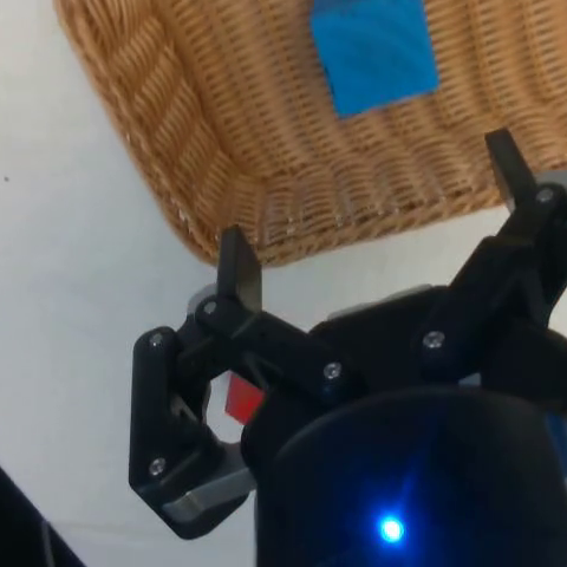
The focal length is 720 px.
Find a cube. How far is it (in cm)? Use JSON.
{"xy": [373, 51], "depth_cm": 31.7}
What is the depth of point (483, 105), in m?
0.388
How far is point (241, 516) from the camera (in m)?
0.682
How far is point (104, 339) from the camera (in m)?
0.548
